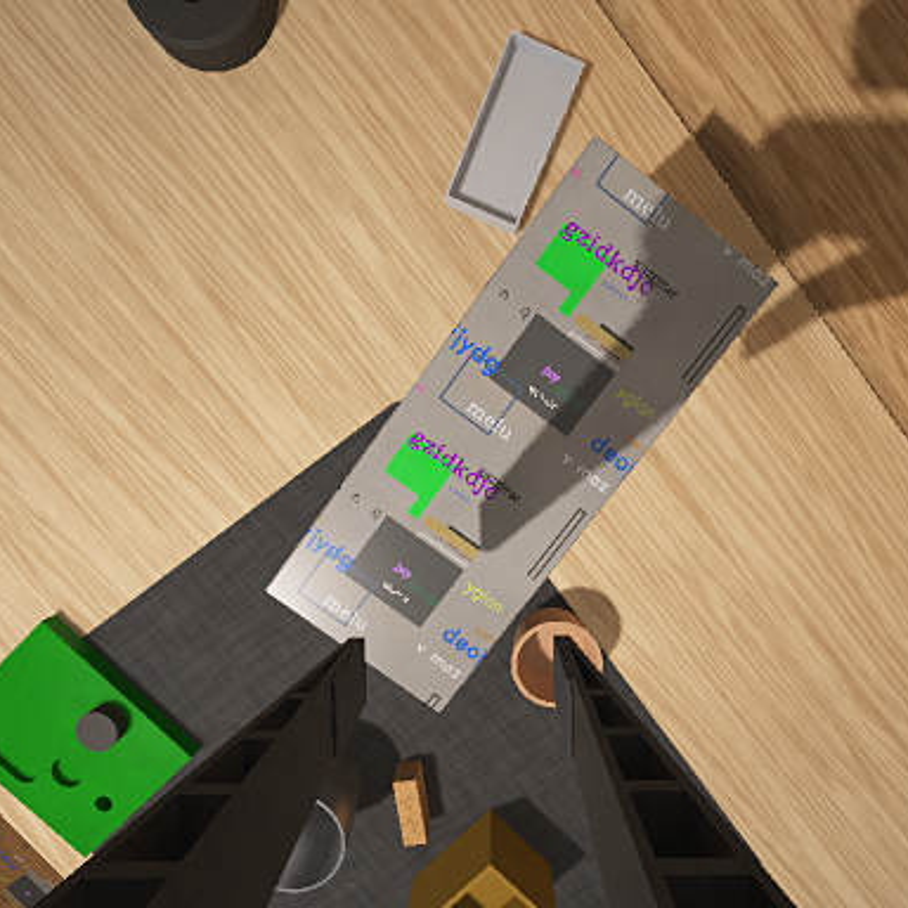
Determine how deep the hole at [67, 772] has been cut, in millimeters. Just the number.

5

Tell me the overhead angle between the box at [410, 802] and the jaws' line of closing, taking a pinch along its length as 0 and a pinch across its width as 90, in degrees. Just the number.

83

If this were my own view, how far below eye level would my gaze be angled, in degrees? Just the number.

83

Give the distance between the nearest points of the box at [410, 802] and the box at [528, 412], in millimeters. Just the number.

155

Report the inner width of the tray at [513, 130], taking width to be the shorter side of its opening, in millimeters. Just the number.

48

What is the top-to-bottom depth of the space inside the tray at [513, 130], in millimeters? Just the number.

11

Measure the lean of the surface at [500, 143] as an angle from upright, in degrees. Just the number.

90

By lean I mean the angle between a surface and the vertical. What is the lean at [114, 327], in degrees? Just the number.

90

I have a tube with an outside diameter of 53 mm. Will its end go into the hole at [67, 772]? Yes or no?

no

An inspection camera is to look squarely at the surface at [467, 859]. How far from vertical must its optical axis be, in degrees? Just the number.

90

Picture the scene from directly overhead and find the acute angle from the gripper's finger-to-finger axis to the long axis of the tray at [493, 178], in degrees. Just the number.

66

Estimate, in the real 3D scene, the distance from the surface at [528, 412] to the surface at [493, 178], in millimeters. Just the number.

216

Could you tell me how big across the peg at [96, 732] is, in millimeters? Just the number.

30

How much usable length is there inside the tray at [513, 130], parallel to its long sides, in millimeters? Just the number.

106

